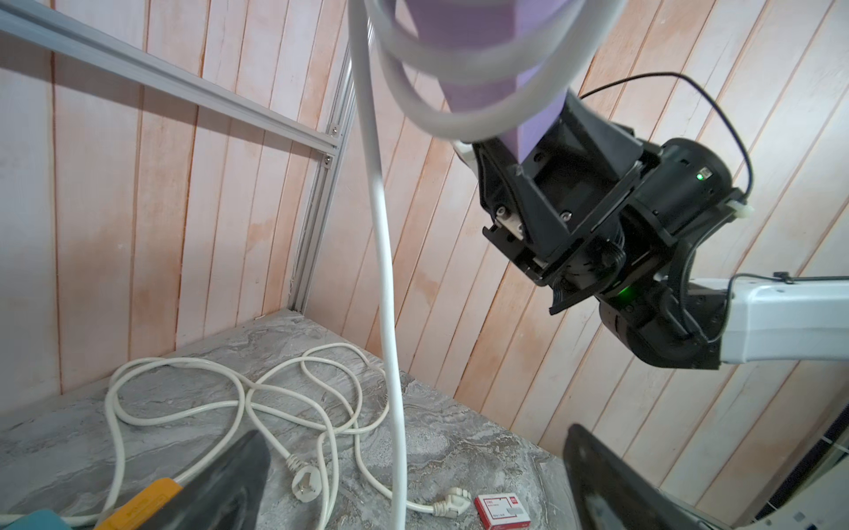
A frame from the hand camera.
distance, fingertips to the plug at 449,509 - 370 mm
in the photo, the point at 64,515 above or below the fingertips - below
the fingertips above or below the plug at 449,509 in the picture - above
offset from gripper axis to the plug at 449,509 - right: 42 mm; down: 336 mm
